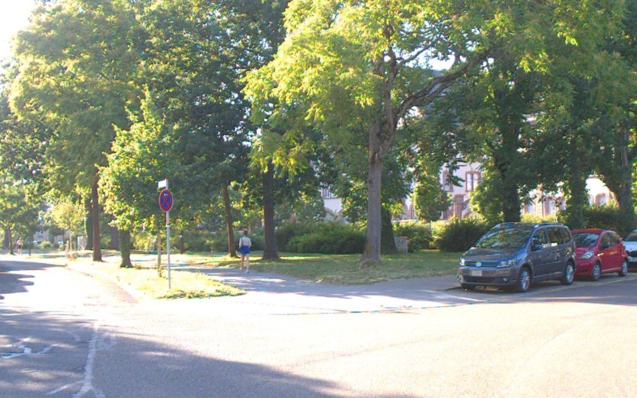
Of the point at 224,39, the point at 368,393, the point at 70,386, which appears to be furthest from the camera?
the point at 224,39

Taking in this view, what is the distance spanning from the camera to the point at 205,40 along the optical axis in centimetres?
4823

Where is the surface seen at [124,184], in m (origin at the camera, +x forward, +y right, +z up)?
(31.80, -6.75, 0.47)

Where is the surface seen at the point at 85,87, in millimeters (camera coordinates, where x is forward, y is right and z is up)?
(45879, -11684, 5323)

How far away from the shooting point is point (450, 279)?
25.0 meters

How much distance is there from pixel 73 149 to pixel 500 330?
111 feet

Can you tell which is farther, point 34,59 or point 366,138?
point 34,59

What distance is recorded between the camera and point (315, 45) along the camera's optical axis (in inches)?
972

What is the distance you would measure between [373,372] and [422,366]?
737mm

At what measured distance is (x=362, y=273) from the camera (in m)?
28.1

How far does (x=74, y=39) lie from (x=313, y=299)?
81.7ft

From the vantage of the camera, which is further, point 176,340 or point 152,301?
point 152,301

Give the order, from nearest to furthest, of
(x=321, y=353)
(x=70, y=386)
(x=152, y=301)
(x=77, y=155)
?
(x=70, y=386) < (x=321, y=353) < (x=152, y=301) < (x=77, y=155)

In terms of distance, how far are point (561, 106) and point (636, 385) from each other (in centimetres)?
2982

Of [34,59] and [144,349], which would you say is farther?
[34,59]

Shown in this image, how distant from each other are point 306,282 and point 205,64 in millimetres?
22849

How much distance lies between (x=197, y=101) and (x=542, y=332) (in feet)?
118

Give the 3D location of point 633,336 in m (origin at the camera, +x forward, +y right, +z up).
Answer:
(12.65, 4.39, -1.83)

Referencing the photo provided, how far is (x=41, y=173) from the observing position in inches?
2096

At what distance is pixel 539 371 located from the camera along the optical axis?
974 centimetres

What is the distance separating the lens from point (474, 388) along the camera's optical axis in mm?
8671

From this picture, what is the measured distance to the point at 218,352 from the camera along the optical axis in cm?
1156

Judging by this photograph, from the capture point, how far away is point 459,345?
11800 millimetres
